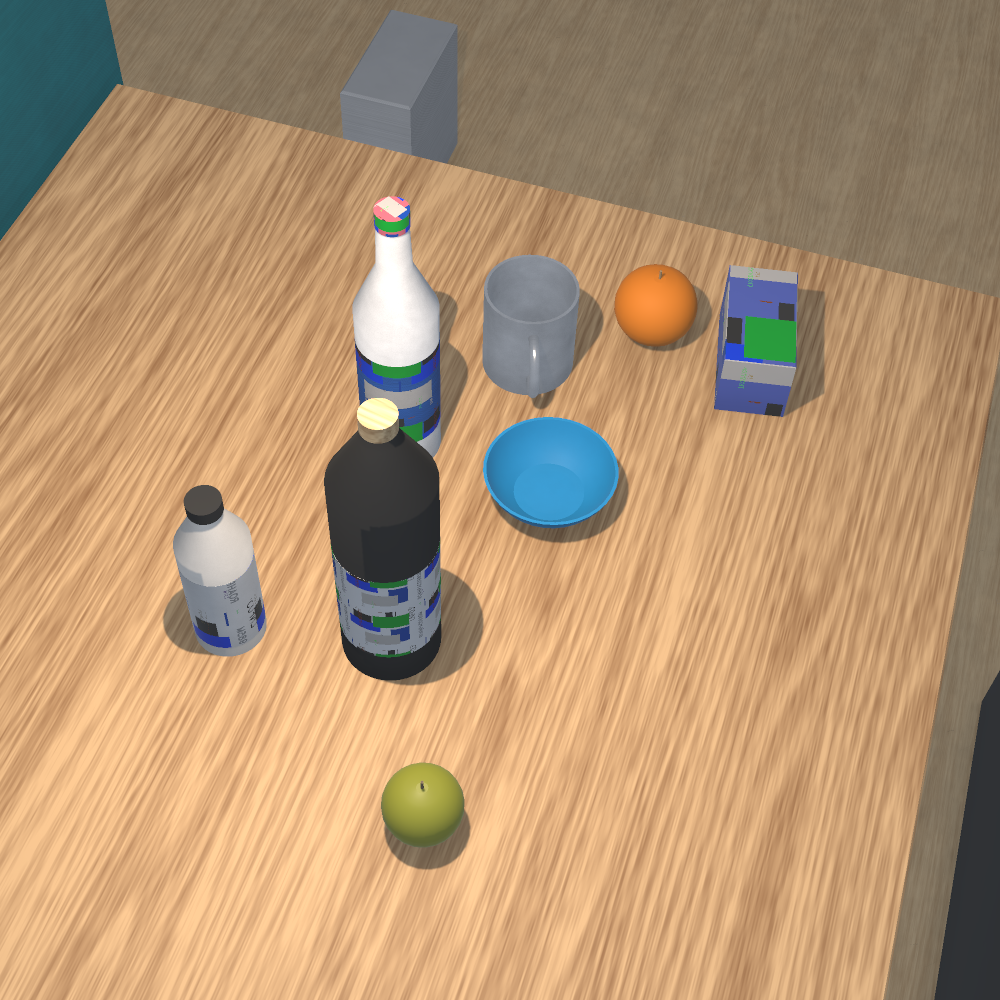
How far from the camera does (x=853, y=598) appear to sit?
54.85 inches

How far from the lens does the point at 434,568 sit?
1.24m

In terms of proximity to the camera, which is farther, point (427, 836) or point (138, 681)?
point (138, 681)

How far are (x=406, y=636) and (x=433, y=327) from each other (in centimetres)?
27.0

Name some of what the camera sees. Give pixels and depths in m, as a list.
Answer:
- bowl [550, 472]: 1.465 m
- bottle [385, 546]: 1.166 m

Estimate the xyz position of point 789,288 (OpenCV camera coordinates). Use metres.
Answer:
(0.287, -0.210, 1.519)

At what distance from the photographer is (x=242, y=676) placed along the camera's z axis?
133.0 cm

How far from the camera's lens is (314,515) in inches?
56.42

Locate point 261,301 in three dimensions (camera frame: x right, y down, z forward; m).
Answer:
(-0.248, -0.206, 1.592)

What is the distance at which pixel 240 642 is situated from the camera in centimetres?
132.8

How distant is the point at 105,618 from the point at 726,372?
2.043 ft

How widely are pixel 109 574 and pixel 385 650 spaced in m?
0.28

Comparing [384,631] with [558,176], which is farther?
[558,176]

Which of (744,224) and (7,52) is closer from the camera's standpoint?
(7,52)

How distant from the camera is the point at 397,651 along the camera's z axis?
129.2cm

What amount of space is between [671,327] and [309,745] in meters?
0.55

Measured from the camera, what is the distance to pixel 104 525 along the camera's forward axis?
1420 mm

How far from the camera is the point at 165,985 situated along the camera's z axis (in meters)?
1.17
